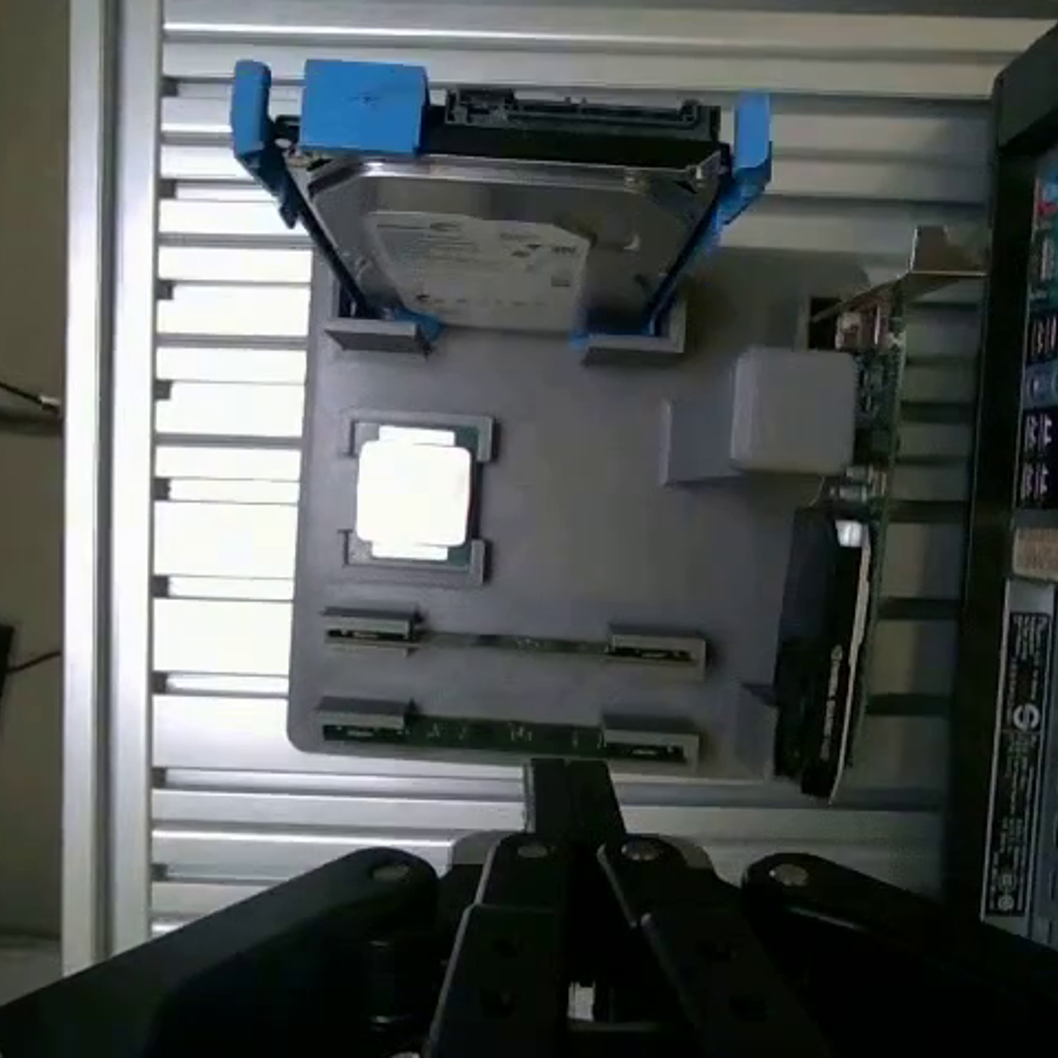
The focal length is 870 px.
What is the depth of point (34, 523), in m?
1.221
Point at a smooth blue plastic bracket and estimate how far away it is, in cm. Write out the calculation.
Location: (364, 100)
Endpoints: (303, 103), (426, 112)
Size in pixels = √((426 - 303)² + (112 - 103)²) = 123 px
True size ≈ 2.7 cm
Depth = focal length · true size / size in pixels = 870 · 2.7 / 123 = 19.1 cm
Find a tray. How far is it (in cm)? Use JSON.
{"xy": [545, 554], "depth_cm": 34.0}
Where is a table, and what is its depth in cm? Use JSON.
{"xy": [217, 441], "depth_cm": 35.2}
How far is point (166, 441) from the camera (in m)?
0.353
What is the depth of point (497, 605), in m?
0.341
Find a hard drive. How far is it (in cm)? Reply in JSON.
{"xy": [501, 232], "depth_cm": 22.4}
